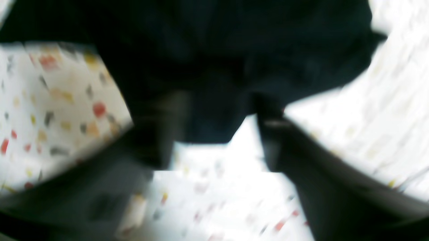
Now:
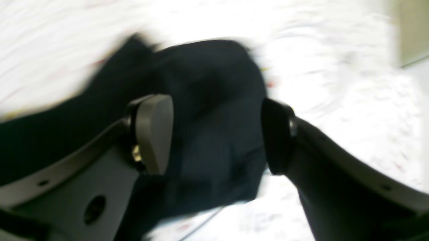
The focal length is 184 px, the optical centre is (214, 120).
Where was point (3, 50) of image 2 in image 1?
out of view
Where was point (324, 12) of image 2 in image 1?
out of view
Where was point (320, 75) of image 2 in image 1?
out of view
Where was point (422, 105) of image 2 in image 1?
out of view
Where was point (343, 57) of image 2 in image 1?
out of view
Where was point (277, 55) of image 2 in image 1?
out of view
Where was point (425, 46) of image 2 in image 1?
out of view
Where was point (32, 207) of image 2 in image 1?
on the gripper
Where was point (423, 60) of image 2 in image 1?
out of view
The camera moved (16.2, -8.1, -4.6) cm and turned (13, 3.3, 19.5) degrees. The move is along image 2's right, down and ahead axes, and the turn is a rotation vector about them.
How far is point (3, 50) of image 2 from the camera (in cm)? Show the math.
In image 1: out of view, so can't triangulate
Depth ≈ 23.9 cm
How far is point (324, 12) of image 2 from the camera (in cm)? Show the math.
In image 1: out of view, so can't triangulate
Depth ≈ 29.3 cm
